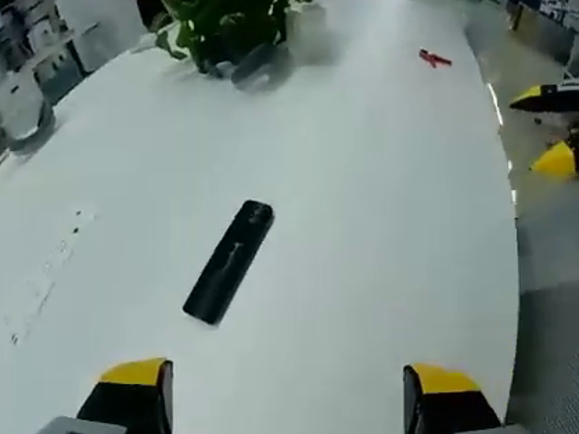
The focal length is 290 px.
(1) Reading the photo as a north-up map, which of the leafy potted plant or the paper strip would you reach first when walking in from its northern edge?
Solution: the leafy potted plant
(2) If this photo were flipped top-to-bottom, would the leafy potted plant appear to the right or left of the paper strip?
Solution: right
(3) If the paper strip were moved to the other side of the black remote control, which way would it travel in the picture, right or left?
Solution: right
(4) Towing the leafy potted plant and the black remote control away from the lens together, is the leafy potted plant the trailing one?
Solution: no
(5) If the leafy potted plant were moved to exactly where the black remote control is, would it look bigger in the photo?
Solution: yes
